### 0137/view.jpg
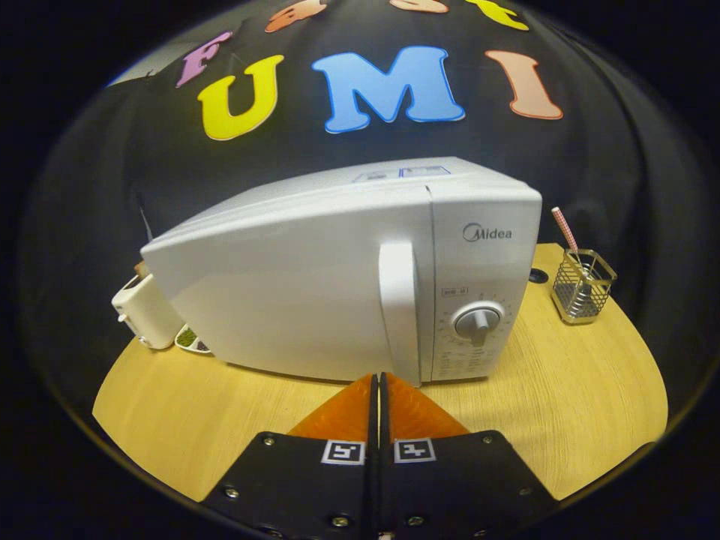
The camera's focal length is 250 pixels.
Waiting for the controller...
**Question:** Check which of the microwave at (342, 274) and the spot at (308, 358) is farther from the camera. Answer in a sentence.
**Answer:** I think the spot at (308, 358).

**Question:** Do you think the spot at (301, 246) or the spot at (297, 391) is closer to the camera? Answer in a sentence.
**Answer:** The nearer one is the spot at (301, 246).

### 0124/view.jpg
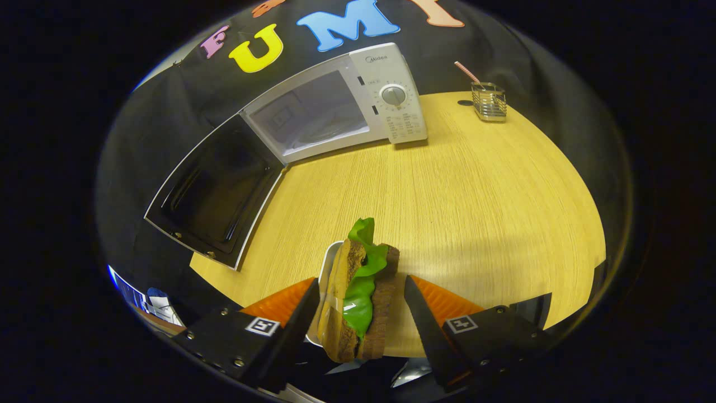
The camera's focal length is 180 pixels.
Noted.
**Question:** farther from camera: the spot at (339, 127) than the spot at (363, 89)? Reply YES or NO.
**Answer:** YES

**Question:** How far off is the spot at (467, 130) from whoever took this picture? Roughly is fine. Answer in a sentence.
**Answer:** The camera is 32 cm from the spot at (467, 130).

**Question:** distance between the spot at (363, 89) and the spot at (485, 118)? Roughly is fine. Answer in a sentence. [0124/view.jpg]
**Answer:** I get 29 cm.

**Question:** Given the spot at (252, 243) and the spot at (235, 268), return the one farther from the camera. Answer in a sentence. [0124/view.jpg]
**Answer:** The more distant is the spot at (252, 243).

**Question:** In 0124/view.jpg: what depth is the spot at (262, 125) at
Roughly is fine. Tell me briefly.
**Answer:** 38 cm.

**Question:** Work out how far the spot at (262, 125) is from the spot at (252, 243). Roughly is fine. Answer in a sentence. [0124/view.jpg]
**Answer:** It comes to 34 cm.

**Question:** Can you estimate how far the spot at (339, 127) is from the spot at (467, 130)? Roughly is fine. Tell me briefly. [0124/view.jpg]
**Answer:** Approximately 31 cm.

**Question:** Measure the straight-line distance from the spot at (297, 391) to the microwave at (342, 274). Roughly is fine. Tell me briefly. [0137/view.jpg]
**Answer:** Best guess: 22 cm.

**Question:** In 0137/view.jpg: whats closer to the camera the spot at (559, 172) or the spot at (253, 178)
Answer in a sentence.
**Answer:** It looks like the spot at (559, 172) is nearer.

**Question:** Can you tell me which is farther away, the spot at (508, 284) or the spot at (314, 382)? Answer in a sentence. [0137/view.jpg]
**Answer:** The farther one is the spot at (314, 382).

